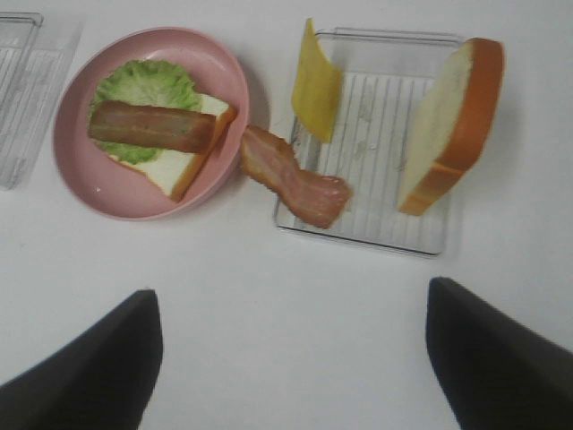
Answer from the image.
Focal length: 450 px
The plate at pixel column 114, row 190 — left of the gripper or not?
A. No
B. Yes
B
What is the forward (approach-axis) distance from the jaw tips to the plate?
A. 0.075 m
B. 0.154 m
C. 0.659 m
D. 0.319 m
D
